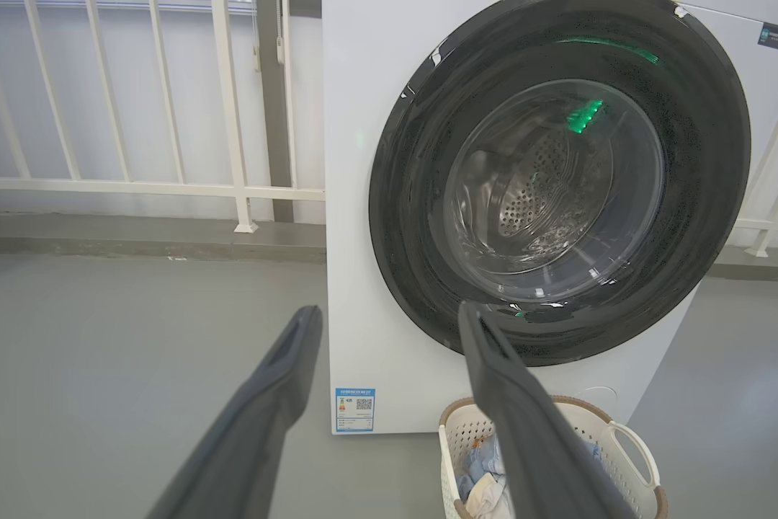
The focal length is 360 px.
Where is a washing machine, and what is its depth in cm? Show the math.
Position in the image: (550, 125)
Opposite edges: (326, 216), (735, 216)
Span in the image = 735 − 326 = 409 px
True span ≈ 50.2 cm
Distance from the camera = focal length × true span ÷ span in the image = 360 × 50.2 ÷ 409 = 44.2 cm
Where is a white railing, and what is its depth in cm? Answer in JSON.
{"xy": [236, 189], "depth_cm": 113.3}
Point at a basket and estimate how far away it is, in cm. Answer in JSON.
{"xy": [467, 426], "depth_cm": 55.4}
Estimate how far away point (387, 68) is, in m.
0.367
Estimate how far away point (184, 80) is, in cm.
103.4
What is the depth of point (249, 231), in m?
1.156
